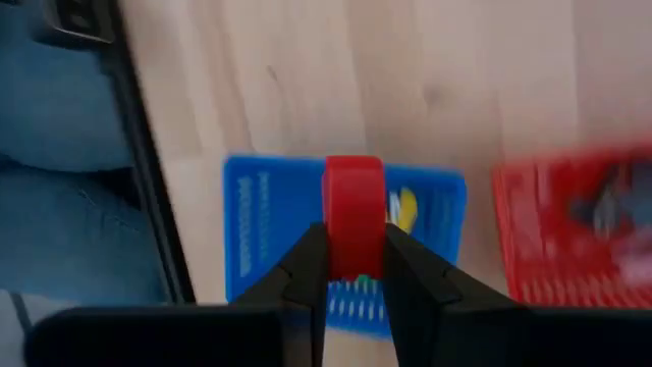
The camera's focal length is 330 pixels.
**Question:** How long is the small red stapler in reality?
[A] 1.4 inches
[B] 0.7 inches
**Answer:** [A] 1.4 inches

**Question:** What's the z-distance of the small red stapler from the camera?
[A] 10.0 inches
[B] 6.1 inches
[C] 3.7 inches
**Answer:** [C] 3.7 inches

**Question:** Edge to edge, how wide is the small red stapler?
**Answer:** 0.7 inches

